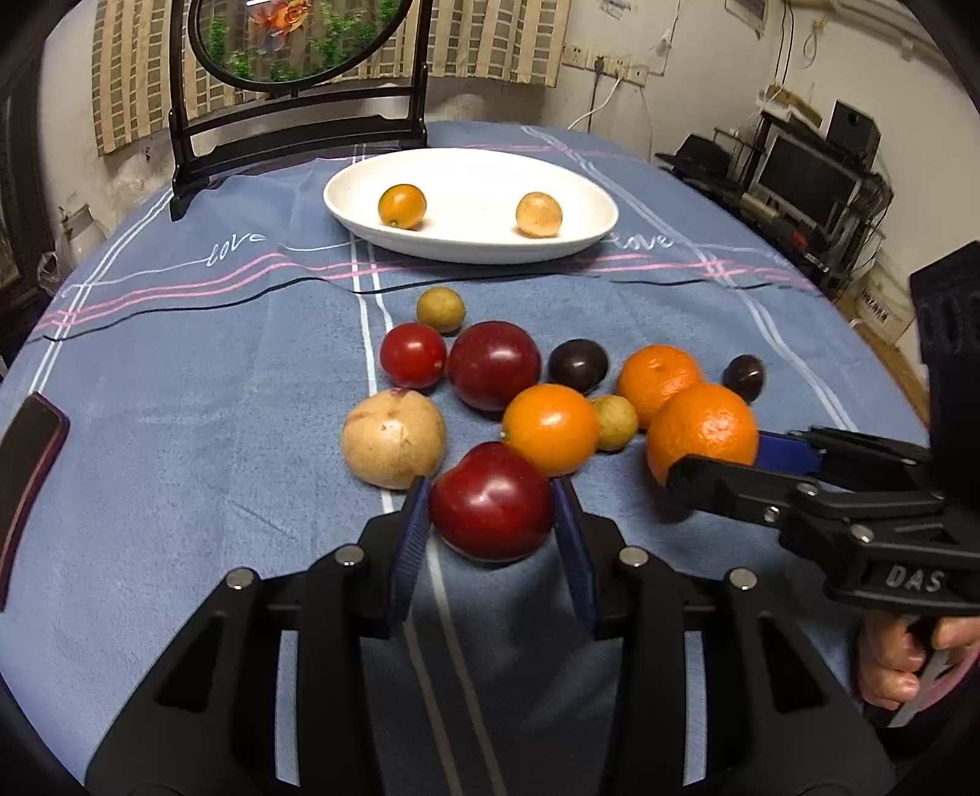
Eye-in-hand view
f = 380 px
<question>To guard the olive fruit at pixel (743, 377) against a sideways collision with the red apple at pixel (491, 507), on which side of the olive fruit at pixel (743, 377) should a bumper go, right or left?</question>
<answer>Left.</answer>
<question>If x increases rightward in the image, is the image x of the red apple minus the image x of the olive fruit at pixel (743, 377) positive or negative?</question>
<answer>Negative.</answer>
<question>If a grayscale depth render shows close things white and distant things black, which would be blacker, the red apple or the olive fruit at pixel (743, 377)?</question>
<answer>The olive fruit.</answer>
<question>If the photo is trimmed a little at a time from the bottom, which of the red apple or the olive fruit at pixel (743, 377) gets cut off first?</question>
<answer>The red apple.</answer>
